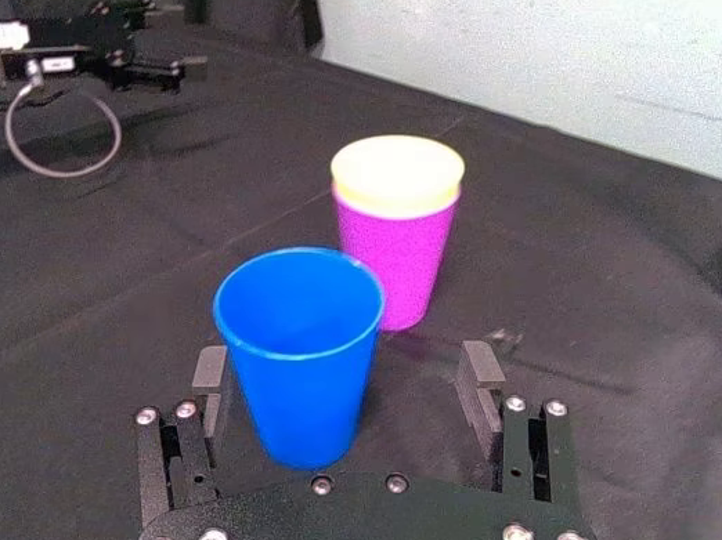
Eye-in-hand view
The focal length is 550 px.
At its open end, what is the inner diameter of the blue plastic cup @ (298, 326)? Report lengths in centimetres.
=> 6.0
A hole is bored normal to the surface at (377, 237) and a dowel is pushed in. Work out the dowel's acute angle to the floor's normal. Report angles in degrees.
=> 84
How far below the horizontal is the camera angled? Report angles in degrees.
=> 38
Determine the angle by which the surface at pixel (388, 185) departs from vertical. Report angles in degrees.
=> 87
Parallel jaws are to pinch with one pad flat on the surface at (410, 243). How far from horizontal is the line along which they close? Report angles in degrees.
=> 8
